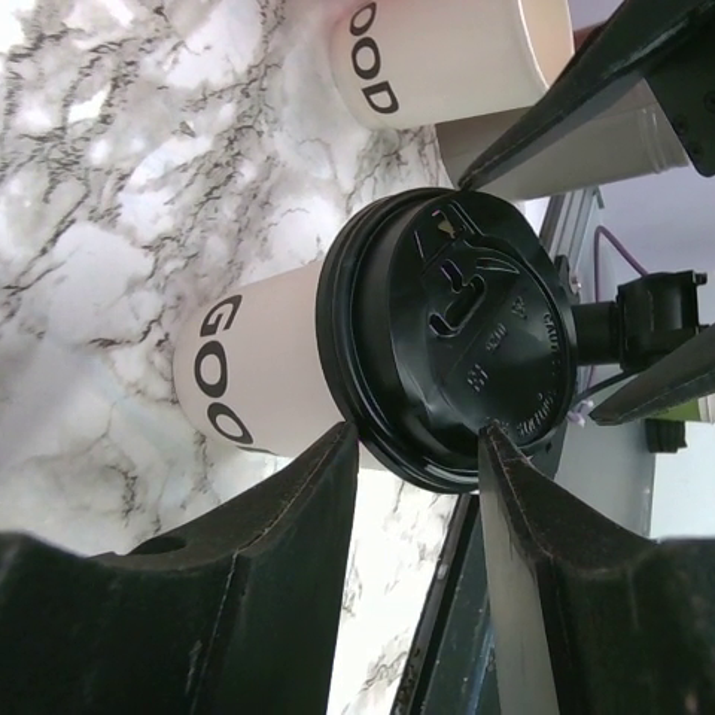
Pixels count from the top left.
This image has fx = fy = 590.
<question>Is the gripper going to be short of the cup at [416, 63] even after moving 50 centimeters in the direction it points?
A. Yes
B. No</question>
<answer>B.</answer>
<question>How distant is the lid at [449, 321] from the gripper fingertips?
A. 2 centimeters
B. 12 centimeters
C. 6 centimeters
D. 3 centimeters</question>
<answer>D.</answer>
